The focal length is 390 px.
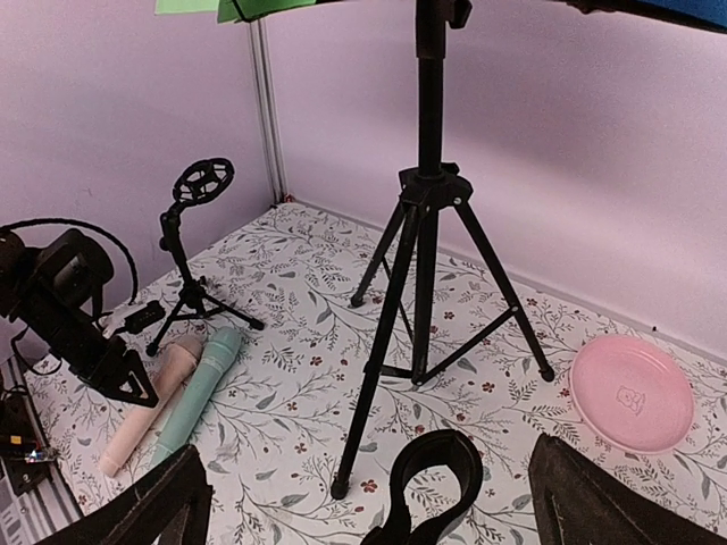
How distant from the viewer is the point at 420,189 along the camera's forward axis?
30.2 cm

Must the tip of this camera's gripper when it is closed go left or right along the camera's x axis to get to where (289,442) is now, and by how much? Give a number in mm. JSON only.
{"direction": "left", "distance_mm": 91}

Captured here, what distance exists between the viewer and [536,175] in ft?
1.814

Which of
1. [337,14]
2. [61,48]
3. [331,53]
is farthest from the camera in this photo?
[331,53]

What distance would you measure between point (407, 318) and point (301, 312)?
16.6cm

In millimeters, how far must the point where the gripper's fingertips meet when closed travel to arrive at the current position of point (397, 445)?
357

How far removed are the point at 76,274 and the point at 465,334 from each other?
50.4 cm

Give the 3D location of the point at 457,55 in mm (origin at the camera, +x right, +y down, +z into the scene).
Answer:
(144, -336, 528)

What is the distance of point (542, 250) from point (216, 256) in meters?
0.617

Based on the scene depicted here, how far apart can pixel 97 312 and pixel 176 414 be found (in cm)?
15.6

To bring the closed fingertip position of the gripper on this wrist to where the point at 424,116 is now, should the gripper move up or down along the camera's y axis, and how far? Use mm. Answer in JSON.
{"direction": "up", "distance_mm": 170}

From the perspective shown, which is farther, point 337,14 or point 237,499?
point 337,14

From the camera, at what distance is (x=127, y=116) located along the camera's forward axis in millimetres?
588

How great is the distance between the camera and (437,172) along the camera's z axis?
305 mm

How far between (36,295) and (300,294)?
413 millimetres

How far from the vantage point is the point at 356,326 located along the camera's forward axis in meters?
0.574

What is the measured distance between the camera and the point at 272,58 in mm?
754

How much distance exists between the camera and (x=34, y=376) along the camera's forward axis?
483mm

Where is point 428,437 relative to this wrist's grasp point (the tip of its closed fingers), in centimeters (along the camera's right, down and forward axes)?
(3.0, 3.0, 8.4)

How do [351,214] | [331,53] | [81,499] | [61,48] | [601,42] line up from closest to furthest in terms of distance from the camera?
[81,499] < [601,42] < [61,48] < [331,53] < [351,214]

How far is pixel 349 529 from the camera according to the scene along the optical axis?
1.102 feet

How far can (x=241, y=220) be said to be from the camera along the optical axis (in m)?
0.917

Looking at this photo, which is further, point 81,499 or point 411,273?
point 411,273

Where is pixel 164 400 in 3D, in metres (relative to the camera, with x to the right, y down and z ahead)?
(-0.268, 0.173, 0.451)

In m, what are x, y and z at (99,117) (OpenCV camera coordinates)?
(-0.476, -0.274, 0.544)

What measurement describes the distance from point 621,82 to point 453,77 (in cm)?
26.2

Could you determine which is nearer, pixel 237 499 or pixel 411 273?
pixel 237 499
